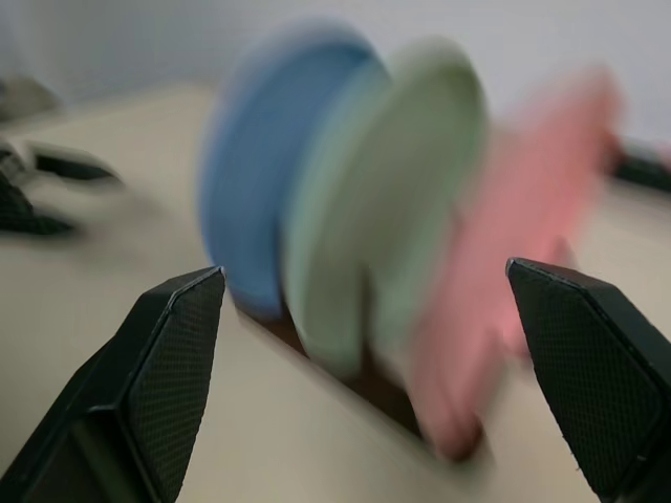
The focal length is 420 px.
How far back from the surface at (613, 477) is the surface at (362, 424) along the optical axis (centimetres)? No need to be exact.
19 centimetres
Between the surface at (423, 80) and the surface at (628, 486), what's closest to the camera?
the surface at (628, 486)
Would you say the surface at (184, 437) or the surface at (520, 267) is farther from the camera?
the surface at (520, 267)
